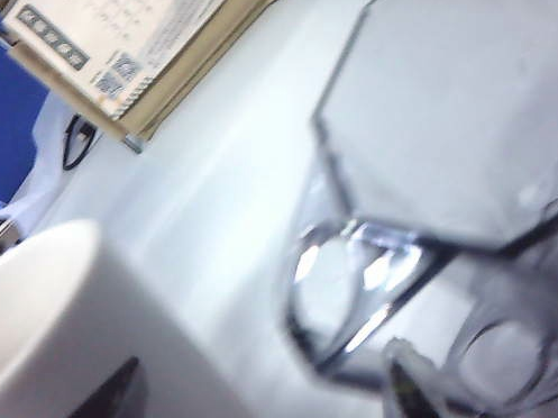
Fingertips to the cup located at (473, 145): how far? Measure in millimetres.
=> 147 millimetres
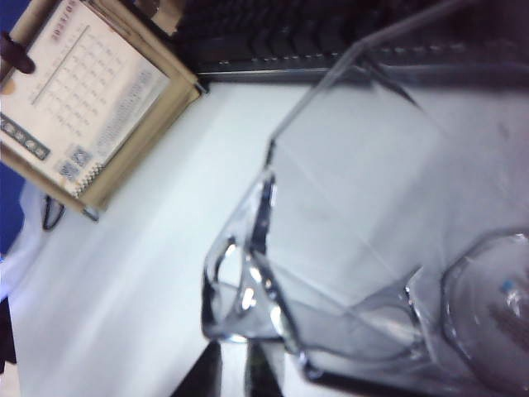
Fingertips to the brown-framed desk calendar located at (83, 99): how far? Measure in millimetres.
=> 349 millimetres
